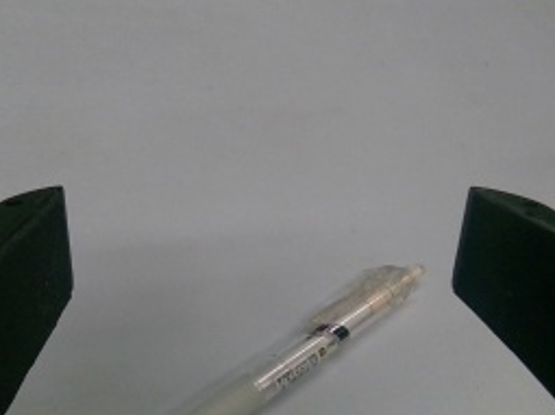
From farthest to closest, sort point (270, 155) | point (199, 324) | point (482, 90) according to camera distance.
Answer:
point (482, 90)
point (270, 155)
point (199, 324)

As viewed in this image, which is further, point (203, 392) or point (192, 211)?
point (192, 211)

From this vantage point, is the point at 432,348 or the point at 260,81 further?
the point at 260,81

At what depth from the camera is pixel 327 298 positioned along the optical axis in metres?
0.197

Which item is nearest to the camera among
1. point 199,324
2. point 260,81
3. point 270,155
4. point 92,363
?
point 92,363

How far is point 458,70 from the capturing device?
0.333 m

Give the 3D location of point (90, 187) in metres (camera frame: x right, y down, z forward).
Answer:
(-0.079, -0.008, 0.191)

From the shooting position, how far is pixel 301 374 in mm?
168

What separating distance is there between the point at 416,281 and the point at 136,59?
178mm

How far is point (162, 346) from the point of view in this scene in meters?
0.164

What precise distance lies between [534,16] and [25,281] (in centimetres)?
46.8

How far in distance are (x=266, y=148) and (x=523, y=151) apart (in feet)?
0.552

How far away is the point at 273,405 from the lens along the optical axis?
16.5 centimetres

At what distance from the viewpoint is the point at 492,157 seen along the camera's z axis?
0.948ft

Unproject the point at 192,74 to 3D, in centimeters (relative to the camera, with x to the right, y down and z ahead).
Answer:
(-4.6, -7.1, 25.1)

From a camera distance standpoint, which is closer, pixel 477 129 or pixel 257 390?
pixel 257 390

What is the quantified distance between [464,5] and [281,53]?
0.198 m

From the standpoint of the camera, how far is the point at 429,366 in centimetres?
19.4

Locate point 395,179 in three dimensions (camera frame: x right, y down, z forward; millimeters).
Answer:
(60, -15, 252)

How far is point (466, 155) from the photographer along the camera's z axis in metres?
0.282

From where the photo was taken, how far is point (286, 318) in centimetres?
18.6

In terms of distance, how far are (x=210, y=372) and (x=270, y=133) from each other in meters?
0.126

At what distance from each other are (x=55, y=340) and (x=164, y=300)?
4.0 cm
